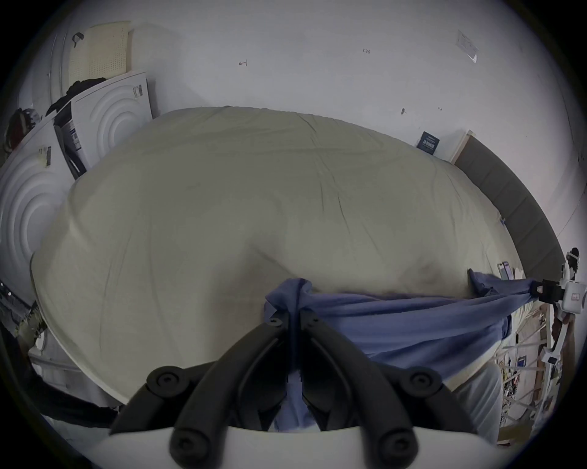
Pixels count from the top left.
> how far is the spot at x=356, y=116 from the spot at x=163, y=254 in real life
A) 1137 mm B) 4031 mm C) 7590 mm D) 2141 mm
A
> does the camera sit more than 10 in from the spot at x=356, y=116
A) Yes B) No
A
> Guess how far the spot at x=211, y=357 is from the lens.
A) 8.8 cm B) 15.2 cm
B
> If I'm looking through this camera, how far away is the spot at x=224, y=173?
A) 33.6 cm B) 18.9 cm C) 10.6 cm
A
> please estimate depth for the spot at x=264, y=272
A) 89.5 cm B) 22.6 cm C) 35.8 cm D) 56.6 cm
B
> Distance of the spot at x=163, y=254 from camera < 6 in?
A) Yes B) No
B
